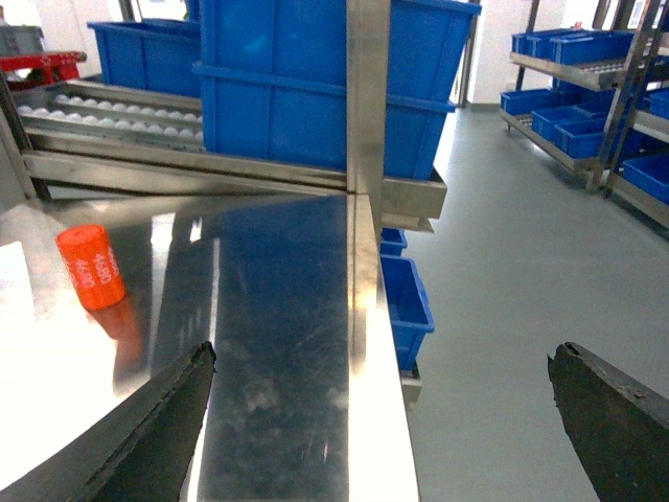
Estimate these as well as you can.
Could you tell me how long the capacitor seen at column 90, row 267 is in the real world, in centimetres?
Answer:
Roughly 9.3 centimetres
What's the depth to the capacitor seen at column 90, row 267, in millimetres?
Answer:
Roughly 435 millimetres
